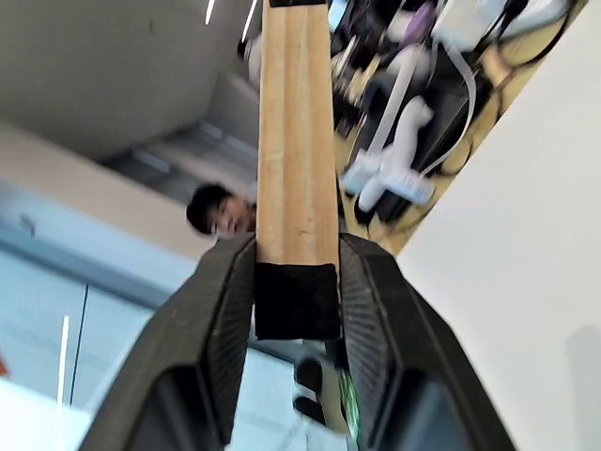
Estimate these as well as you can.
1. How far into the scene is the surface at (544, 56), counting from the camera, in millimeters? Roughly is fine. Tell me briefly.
365 mm, roughly.
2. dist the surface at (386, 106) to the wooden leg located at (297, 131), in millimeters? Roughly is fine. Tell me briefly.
The distance is about 611 mm.
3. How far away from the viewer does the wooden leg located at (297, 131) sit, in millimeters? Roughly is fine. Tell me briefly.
111 mm, roughly.
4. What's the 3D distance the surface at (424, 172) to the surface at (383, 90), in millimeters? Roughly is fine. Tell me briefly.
The distance is about 229 mm.
